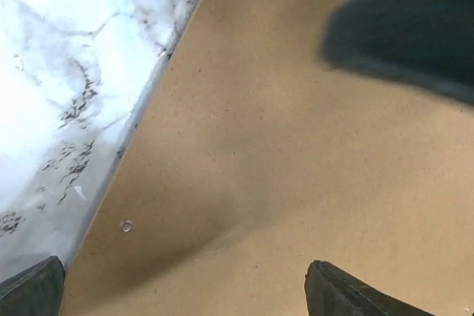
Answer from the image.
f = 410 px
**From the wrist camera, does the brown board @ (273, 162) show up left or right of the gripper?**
right

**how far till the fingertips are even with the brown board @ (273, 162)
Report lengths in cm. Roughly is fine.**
5 centimeters

